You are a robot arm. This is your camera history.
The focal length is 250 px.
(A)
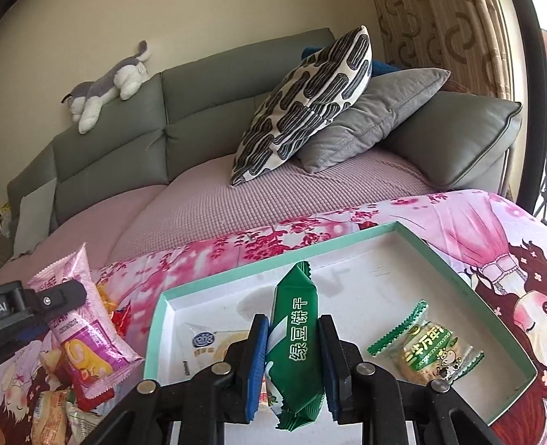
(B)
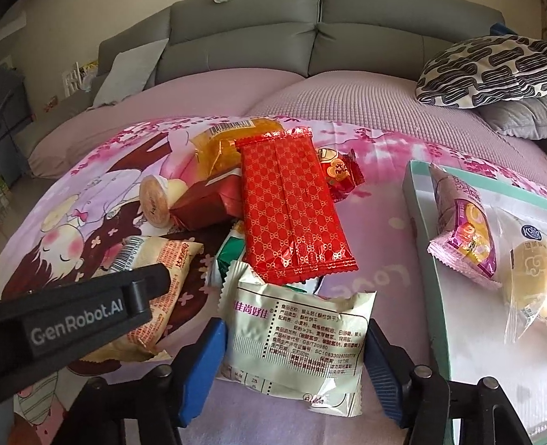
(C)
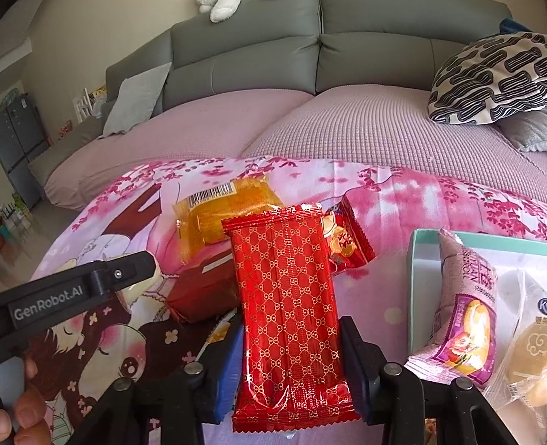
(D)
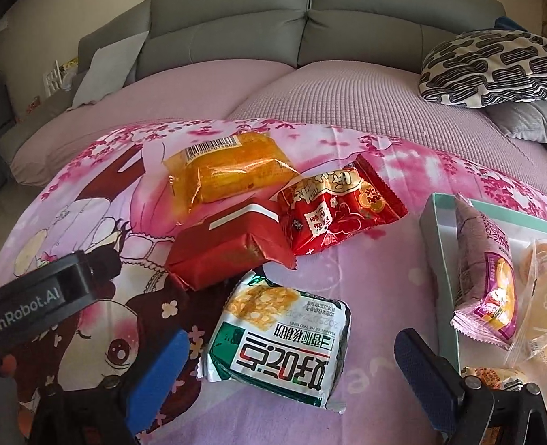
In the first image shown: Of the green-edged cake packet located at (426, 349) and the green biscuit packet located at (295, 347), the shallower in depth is the green biscuit packet.
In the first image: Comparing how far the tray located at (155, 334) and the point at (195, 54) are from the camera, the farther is the point at (195, 54).
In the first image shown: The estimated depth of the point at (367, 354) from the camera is seventeen centimetres.
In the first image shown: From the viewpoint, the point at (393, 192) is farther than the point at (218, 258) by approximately eight centimetres.
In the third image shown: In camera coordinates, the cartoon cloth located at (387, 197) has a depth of twenty-four centimetres.
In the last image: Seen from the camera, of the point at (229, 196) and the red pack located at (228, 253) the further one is the point at (229, 196).
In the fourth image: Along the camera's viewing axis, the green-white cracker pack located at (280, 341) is eleven centimetres out.
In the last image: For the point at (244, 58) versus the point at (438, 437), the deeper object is the point at (244, 58).
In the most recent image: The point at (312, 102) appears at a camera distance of thirty-six centimetres.
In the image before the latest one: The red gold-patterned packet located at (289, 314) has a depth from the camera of eleven centimetres.
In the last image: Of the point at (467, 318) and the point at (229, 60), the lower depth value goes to the point at (467, 318).
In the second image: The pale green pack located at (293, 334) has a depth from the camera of ten centimetres.
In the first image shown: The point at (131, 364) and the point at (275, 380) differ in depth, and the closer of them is the point at (275, 380).
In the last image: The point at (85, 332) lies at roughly thirteen centimetres from the camera.
